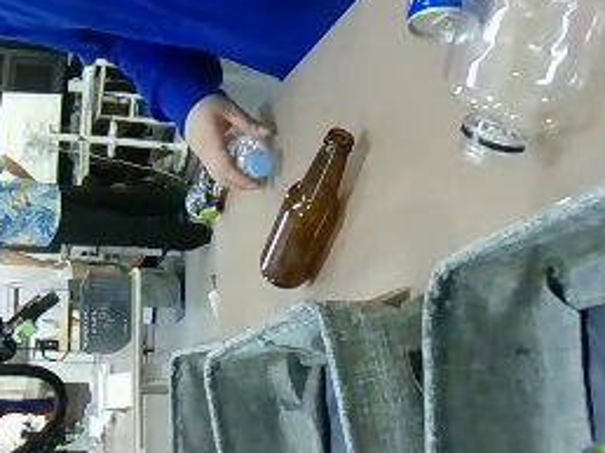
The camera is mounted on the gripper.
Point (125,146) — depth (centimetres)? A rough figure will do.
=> About 481 centimetres.
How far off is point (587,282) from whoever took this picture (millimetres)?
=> Roughly 446 millimetres from the viewpoint.
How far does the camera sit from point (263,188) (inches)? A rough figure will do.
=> 42 inches.
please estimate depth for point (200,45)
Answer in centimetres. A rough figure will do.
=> Looks like 95 centimetres.
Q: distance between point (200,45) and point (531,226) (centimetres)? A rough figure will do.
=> Roughly 64 centimetres in a straight line.
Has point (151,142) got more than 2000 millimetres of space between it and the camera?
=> Yes.
